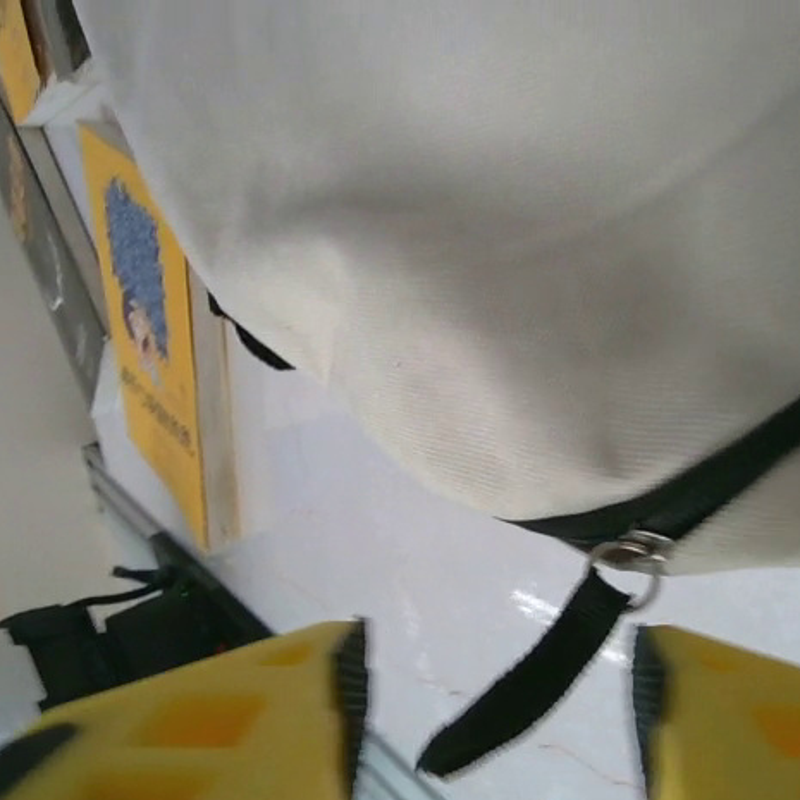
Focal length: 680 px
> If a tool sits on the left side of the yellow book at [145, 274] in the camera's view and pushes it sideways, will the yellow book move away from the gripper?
No
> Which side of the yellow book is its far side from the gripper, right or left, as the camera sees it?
Left
